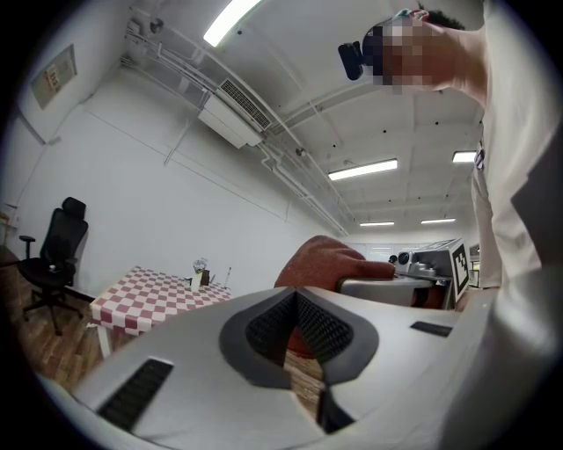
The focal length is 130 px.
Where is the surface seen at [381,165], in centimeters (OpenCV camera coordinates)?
(145.4, -93.0, 178.3)

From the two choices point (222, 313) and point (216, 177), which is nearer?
point (222, 313)

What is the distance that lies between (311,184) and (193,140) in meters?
2.862

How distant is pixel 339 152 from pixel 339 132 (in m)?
0.522

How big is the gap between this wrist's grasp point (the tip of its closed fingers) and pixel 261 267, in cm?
255.7

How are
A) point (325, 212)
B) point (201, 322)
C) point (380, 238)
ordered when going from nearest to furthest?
point (201, 322), point (325, 212), point (380, 238)

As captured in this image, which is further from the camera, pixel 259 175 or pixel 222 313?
pixel 259 175

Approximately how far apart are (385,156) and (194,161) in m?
3.558

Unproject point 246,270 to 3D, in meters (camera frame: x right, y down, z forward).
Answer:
(-0.767, 0.826, 2.205)

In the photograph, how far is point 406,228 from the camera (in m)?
4.143

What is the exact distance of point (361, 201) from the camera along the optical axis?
4217 millimetres

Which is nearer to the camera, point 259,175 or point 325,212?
point 259,175

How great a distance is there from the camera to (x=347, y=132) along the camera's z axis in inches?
81.74

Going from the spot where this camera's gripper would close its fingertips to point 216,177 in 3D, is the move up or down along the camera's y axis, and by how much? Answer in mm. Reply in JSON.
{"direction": "up", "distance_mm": 782}

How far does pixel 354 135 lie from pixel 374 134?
367 mm

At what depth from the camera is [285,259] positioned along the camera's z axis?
9.916ft

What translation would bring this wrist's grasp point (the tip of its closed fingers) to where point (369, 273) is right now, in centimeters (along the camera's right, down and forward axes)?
(6.8, -0.5, 0.2)

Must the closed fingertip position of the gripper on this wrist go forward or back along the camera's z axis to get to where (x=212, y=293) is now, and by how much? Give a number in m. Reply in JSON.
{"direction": "forward", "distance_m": 0.892}

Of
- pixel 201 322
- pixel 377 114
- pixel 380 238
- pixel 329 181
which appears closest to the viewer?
pixel 201 322

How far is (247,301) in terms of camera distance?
7.7 centimetres

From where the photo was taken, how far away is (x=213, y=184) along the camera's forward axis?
1.818 meters

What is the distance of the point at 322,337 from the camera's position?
0.227 ft

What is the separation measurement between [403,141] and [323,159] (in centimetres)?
174.9

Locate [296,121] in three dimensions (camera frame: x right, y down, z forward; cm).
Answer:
(10.9, -170.9, 190.0)

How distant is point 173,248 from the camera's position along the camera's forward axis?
52.76 inches

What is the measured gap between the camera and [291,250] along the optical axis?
3.217 metres

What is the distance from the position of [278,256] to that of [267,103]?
2.860 meters
